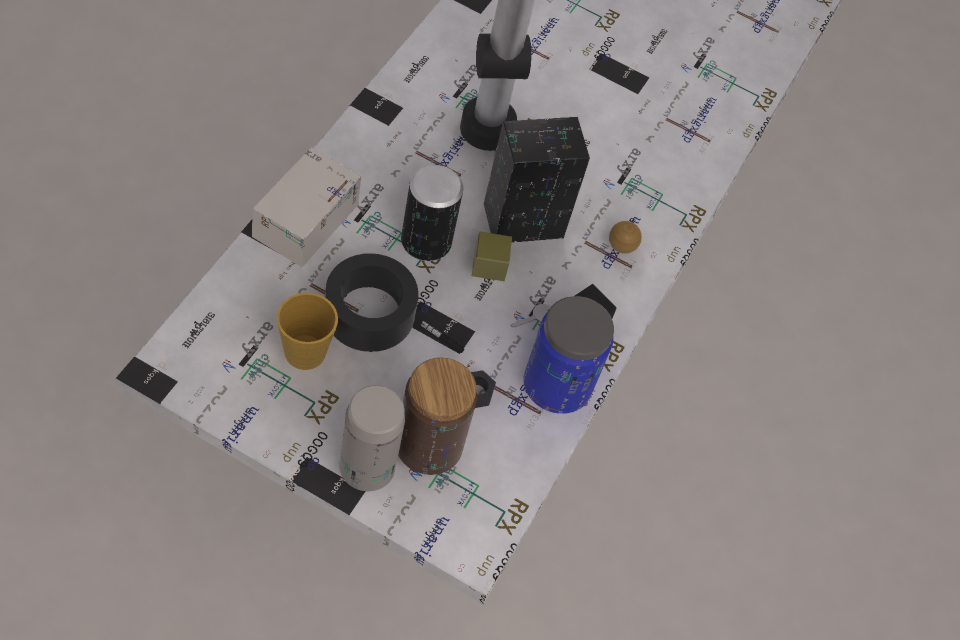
Query: How far does the camera sit from the plug located at 444,338?
Result: 1.71m
Query: Farther one, the point at 218,236 or the key located at 535,316?
Result: the point at 218,236
Query: Please tell me the depth of the cube located at 491,256 as seen from the camera.
Result: 1.75m
Query: Which one is less deep in the scene, the box located at 305,206 or the point at 818,408?
Result: the box located at 305,206
Query: Along the viewing direction, how far away is the point at 303,190?
Result: 1.74m
Query: Identify whichever of the point at 415,376 and the point at 918,153 lies farther from the camera.
Result: the point at 918,153
Query: How far is the point at 541,189 from where the picture was taken?
Result: 1.72m
